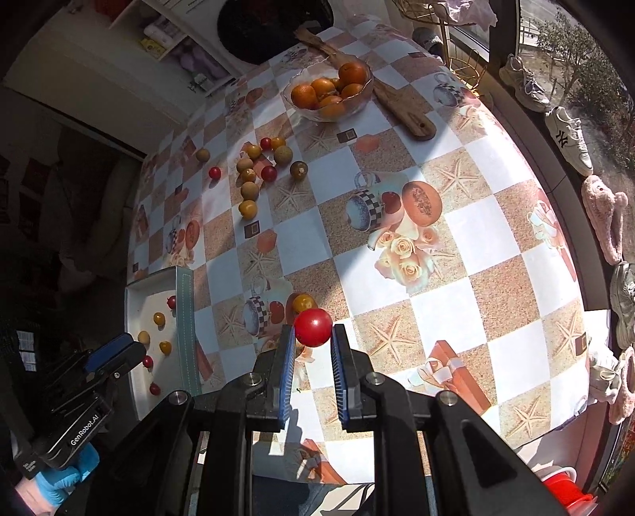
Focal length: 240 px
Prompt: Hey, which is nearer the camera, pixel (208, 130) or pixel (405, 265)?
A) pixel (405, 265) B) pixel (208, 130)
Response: A)

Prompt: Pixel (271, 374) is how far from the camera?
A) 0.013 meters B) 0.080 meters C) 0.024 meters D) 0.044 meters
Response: B)

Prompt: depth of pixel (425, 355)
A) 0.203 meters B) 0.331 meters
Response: A)

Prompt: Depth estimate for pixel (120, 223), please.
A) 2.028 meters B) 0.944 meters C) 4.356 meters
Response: B)

